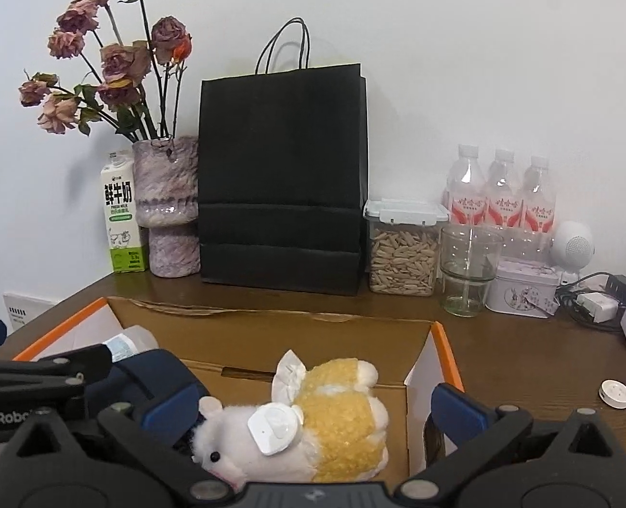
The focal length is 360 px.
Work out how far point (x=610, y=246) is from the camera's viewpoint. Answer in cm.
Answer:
Approximately 49.5 cm.
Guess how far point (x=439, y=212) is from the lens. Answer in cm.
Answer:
Around 48.3 cm.
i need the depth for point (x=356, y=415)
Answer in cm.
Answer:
It's roughly 17.9 cm from the lens.
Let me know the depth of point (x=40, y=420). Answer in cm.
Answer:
Close to 6.2 cm.
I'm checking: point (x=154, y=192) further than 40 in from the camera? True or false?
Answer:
false
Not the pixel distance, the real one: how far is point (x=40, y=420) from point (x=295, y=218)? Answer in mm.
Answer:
Close to 460 mm.
